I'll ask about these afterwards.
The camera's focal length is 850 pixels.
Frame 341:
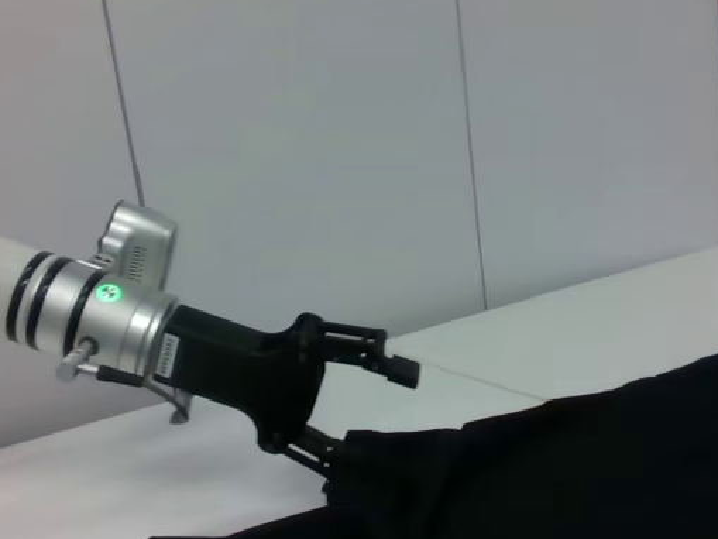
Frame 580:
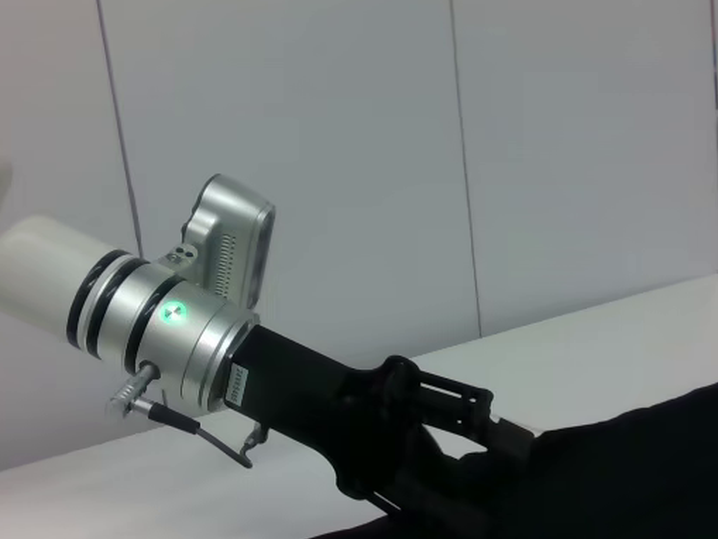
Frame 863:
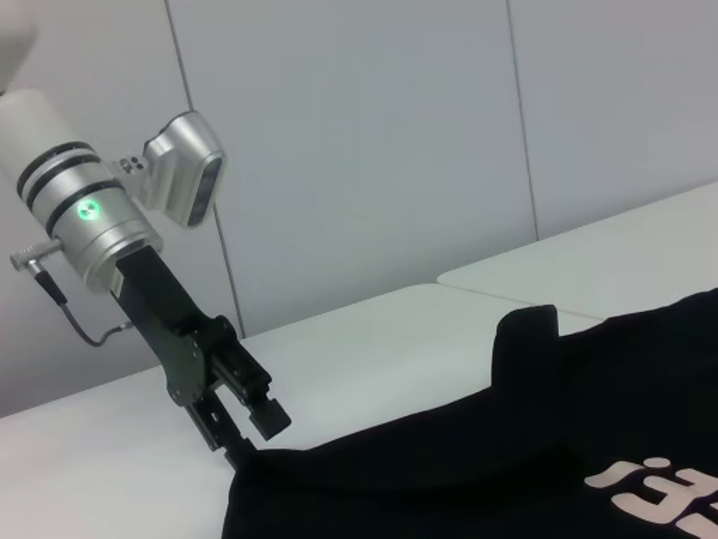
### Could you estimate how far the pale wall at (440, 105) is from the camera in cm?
98.6 cm.

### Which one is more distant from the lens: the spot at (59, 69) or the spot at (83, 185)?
The spot at (59, 69).

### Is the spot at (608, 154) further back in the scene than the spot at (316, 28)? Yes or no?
Yes.

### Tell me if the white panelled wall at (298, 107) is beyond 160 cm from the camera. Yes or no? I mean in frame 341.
No.

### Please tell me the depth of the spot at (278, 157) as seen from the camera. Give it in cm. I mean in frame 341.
89.9 cm.

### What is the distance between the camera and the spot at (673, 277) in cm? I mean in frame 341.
107.1 cm.

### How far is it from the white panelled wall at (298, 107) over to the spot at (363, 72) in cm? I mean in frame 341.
8.4 cm.

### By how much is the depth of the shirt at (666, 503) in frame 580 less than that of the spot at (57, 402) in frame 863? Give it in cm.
24.6 cm.

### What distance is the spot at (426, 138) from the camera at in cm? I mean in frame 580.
97.2 cm.

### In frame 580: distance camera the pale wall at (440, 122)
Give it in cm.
97.8 cm.

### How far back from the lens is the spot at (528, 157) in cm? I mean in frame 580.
103.8 cm.

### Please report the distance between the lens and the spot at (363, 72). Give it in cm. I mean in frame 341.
92.7 cm.

